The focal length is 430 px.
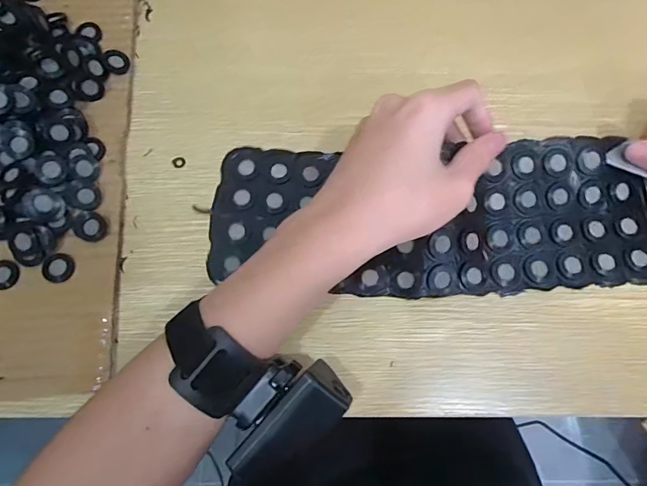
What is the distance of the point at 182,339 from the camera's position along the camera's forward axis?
0.206 meters

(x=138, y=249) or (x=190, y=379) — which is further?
(x=138, y=249)

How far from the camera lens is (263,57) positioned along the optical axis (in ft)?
1.082

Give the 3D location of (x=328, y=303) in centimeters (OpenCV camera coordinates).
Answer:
(0.3, 3.9, 27.3)

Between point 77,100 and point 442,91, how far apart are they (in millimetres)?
241

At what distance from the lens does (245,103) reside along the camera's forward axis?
31.5 centimetres

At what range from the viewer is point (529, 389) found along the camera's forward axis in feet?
0.885

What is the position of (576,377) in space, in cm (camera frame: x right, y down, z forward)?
(15.3, 8.2, 27.2)

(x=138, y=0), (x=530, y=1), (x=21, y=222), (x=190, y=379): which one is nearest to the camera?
(x=190, y=379)

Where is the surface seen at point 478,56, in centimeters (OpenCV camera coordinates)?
(12.1, -14.6, 34.5)

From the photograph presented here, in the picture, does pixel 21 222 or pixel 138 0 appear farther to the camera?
pixel 138 0

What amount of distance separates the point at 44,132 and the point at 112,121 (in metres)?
0.045

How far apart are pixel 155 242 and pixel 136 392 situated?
108 mm

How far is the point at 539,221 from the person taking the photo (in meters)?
0.294

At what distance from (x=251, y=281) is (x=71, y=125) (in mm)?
181

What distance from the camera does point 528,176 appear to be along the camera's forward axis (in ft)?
0.969

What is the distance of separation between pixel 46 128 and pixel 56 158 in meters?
0.020

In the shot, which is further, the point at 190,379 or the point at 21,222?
the point at 21,222

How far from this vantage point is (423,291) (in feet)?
0.911

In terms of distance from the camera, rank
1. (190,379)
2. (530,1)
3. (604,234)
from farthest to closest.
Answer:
(530,1)
(604,234)
(190,379)

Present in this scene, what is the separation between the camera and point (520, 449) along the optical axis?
433mm

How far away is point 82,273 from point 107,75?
0.146 m

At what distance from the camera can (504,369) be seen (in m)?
0.273
